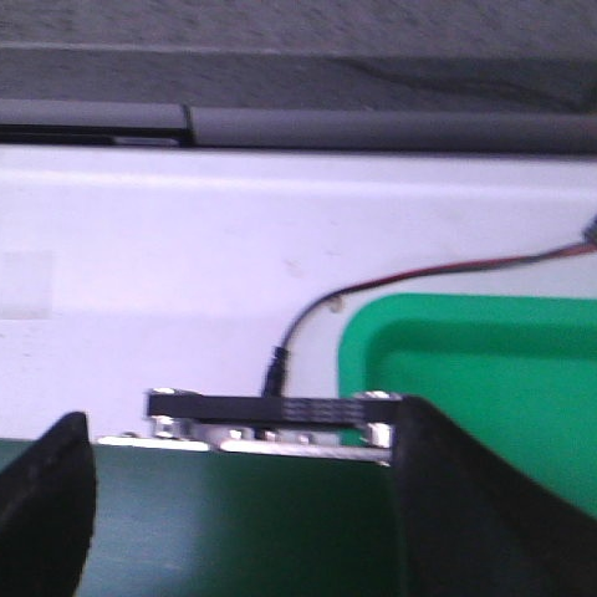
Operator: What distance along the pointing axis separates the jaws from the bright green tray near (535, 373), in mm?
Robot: 174
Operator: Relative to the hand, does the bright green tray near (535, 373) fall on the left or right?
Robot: right
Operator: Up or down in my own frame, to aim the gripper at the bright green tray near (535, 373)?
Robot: down
